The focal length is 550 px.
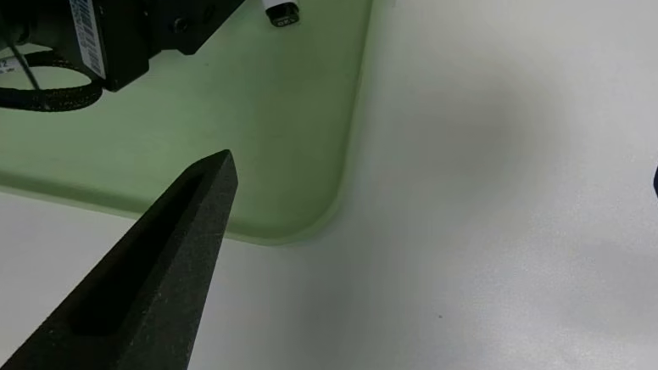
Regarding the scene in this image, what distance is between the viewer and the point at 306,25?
0.244 m

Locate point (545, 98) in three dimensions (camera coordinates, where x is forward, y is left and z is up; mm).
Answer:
(221, -90, 36)

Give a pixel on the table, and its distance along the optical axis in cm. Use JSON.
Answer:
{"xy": [612, 96], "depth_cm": 21.5}

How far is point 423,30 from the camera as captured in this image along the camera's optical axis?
0.234 metres

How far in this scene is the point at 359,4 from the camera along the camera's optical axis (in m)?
0.238

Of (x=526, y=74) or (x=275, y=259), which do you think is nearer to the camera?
(x=526, y=74)

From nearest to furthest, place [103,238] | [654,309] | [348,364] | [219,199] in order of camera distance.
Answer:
[219,199] < [654,309] < [348,364] < [103,238]

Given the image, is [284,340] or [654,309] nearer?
[654,309]

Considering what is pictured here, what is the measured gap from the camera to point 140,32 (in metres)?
0.187

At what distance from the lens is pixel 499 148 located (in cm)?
22.6

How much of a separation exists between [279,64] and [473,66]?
0.277 ft

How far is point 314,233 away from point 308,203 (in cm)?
1.4

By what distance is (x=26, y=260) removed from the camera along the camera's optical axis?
280 mm

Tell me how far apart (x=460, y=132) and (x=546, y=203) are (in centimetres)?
4.7

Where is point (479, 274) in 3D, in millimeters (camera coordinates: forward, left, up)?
(228, -64, -38)

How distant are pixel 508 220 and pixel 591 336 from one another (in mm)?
59

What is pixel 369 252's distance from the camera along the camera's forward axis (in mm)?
239

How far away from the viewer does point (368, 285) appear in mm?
240
